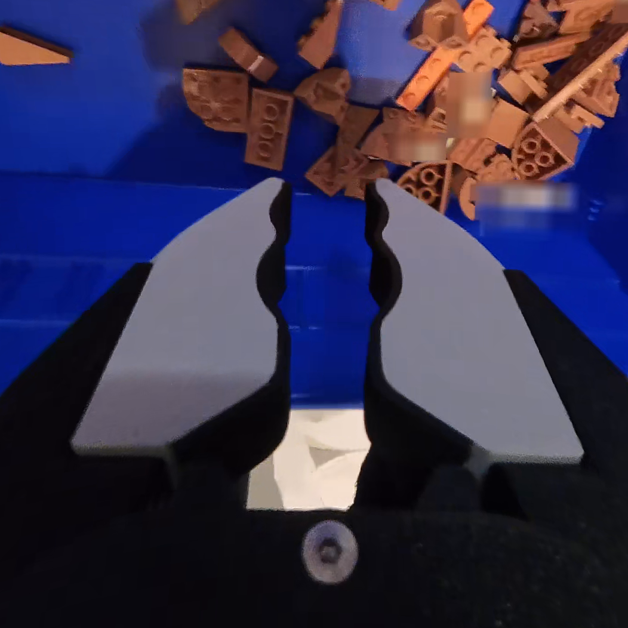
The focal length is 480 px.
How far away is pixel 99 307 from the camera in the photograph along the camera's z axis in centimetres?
8.7

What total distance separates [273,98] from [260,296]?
0.369ft

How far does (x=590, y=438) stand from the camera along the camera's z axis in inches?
2.73

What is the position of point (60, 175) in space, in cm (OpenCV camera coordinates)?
(-10.6, -6.0, 19.6)

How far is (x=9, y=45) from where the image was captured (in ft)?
0.499

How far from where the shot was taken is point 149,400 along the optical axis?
0.241ft

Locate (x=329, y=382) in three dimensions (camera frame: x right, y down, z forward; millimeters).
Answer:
(5, 18, 151)

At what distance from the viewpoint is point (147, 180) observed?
20.0 centimetres

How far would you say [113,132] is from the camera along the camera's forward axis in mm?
184

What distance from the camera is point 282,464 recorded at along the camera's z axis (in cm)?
29.2

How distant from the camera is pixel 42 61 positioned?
15.6cm

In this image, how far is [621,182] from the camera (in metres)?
0.185

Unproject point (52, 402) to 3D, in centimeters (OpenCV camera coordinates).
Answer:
(-3.7, 1.1, 7.3)
